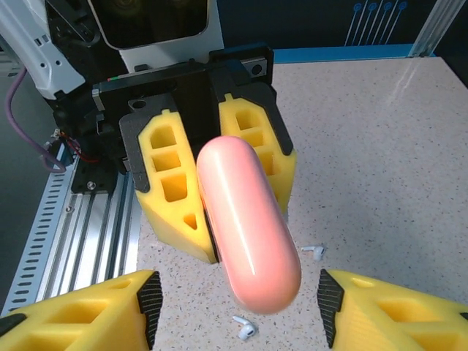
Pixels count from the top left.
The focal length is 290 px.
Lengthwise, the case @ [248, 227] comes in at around 5.8cm.
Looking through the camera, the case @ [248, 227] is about 8.5cm away.
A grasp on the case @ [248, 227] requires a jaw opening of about 2.4cm.
